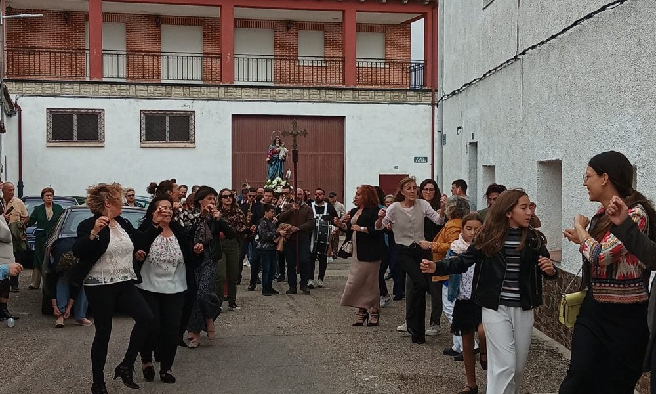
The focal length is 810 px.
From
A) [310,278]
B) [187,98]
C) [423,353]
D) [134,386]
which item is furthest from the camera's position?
[187,98]

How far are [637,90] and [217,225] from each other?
4623 mm

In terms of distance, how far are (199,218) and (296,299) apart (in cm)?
491

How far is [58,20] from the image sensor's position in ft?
100

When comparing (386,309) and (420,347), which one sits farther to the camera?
(386,309)

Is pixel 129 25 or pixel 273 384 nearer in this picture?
pixel 273 384

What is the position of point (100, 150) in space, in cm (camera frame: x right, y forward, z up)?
(-801, 2853, 165)

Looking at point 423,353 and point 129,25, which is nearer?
point 423,353

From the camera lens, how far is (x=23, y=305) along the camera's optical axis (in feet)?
41.4

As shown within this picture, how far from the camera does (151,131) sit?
94.7 ft

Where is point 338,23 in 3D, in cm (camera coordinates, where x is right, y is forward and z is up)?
(43, 3241, 693)

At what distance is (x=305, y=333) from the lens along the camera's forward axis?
10164mm

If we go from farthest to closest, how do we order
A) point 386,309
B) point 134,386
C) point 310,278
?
1. point 310,278
2. point 386,309
3. point 134,386

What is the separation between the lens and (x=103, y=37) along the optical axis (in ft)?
101

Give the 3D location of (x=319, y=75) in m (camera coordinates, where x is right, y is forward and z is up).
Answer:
(-0.32, 31.75, 4.73)

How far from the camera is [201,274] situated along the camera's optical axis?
9.28 meters

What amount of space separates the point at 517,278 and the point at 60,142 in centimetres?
2485

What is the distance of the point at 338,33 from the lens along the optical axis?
32344 mm

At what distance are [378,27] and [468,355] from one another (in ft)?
88.2

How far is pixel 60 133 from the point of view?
1113 inches

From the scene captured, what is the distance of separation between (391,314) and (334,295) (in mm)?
2242

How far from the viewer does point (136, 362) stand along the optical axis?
855 centimetres

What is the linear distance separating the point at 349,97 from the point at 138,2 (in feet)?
27.6
